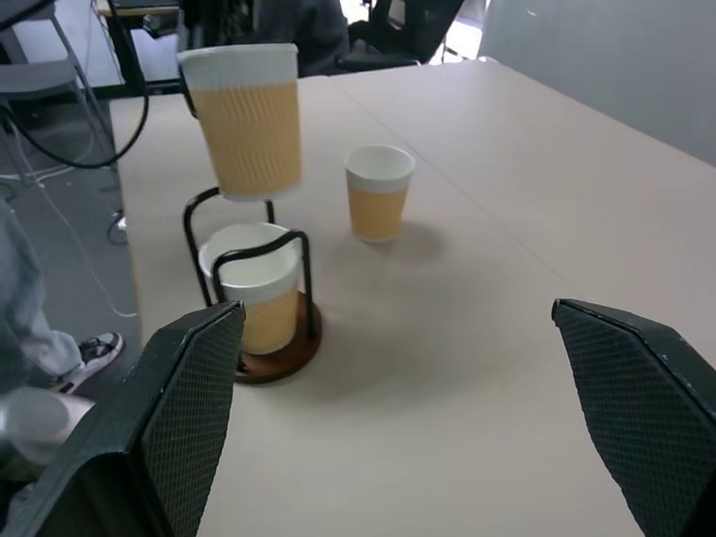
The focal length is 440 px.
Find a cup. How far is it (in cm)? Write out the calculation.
Location: (382, 212)
Edges: (380, 145), (380, 242)
Size in pixels = 242 - 145 = 97 px
Actual size: about 9.9 cm
Depth = focal length * actual size / size in pixels = 440 * 9.9 / 97 = 44.9 cm
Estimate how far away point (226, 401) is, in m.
0.089
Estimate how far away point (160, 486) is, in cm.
6.2
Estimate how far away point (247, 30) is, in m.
0.293
